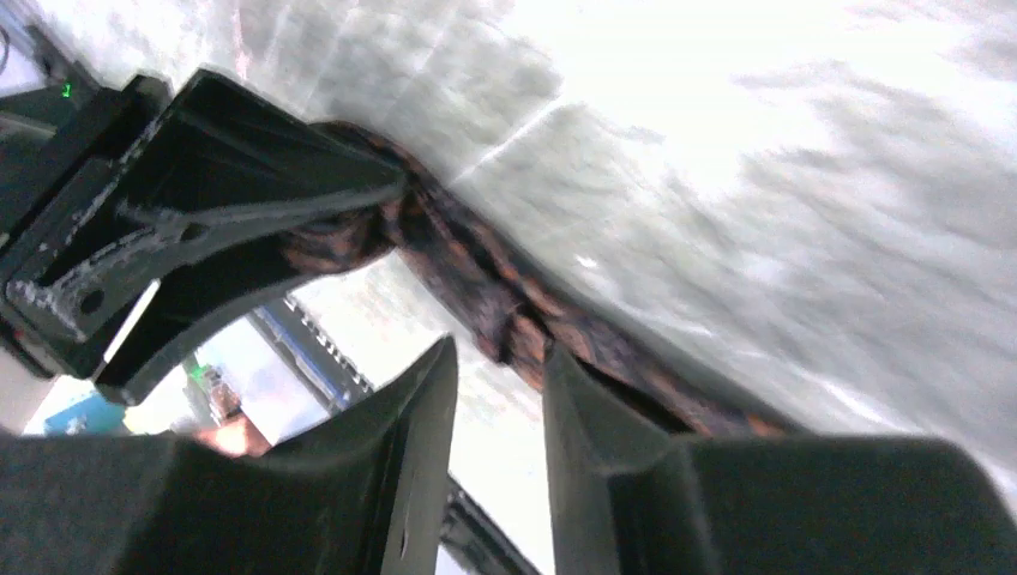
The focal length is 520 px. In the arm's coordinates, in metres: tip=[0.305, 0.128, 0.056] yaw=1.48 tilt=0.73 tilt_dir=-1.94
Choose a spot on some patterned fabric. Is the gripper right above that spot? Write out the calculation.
Patterned fabric: pixel (477, 276)
Spot straight below the gripper: (594, 270)
Error right in the image ~ -0.045 m
Error up in the image ~ -0.018 m
Image right, in the arm's axes = (cos(yaw), sin(yaw)) = (cos(1.48), sin(1.48)) = (0.091, 0.996)
Image up, in the arm's axes = (-sin(yaw), cos(yaw)) = (-0.996, 0.091)
Move = error right * image right + error up * image up = -0.045 * (0.091, 0.996) + (-0.018) * (-0.996, 0.091) = (0.014, -0.046) m
Target = tip + move = (0.305, 0.128) + (0.014, -0.046) = (0.319, 0.082) m
Length of the move = sqrt(0.014**2 + (-0.046)**2) = 0.048 m
Lined up (within 0.02 m)? 0.048 >= 0.02, so no
